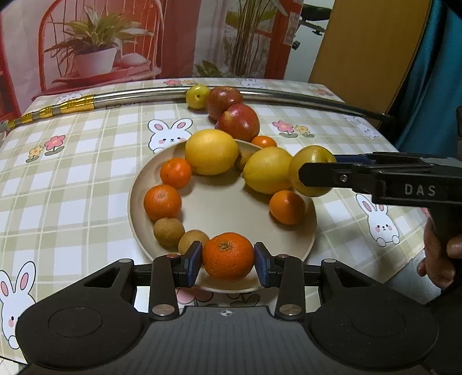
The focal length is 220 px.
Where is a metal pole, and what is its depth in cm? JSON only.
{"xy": [130, 99], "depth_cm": 35.6}
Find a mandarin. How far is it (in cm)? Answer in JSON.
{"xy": [228, 257], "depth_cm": 13.2}
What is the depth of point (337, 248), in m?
0.230
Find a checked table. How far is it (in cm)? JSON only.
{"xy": [72, 185], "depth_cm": 22.7}
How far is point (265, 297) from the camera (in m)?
0.185
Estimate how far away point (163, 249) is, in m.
0.191
